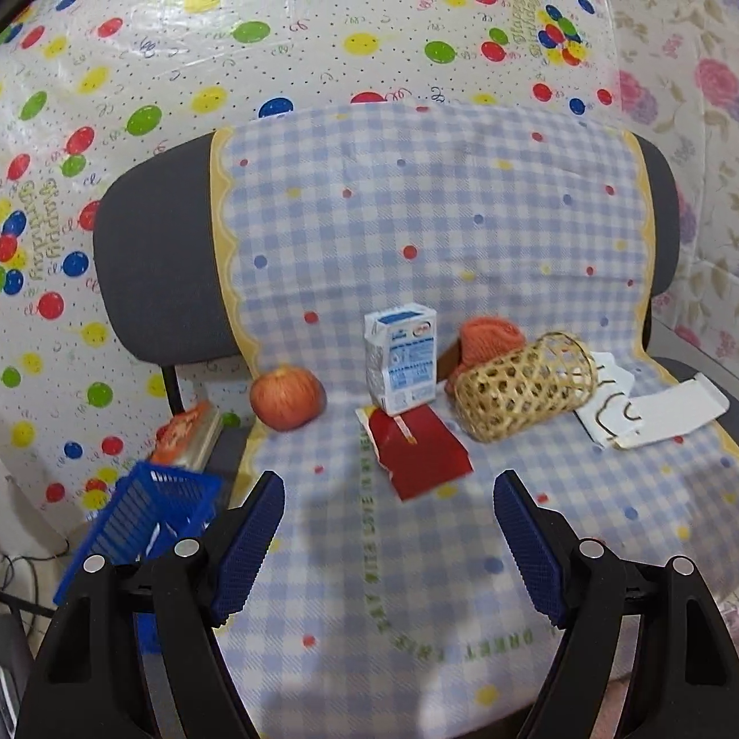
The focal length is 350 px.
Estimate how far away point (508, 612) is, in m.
0.193
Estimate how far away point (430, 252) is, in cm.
35.8
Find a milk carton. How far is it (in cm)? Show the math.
Location: (400, 360)
Edges: (400, 306), (400, 414)
Apparent size = 414 - 306 = 108 px
Actual size ≈ 11.6 cm
Depth = focal length · actual size / apparent size = 350 · 11.6 / 108 = 37.6 cm
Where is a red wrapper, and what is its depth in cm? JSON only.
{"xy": [420, 452], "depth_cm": 32.8}
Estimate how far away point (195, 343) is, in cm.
37.7
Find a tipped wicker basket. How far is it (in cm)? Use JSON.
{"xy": [526, 393], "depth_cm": 29.5}
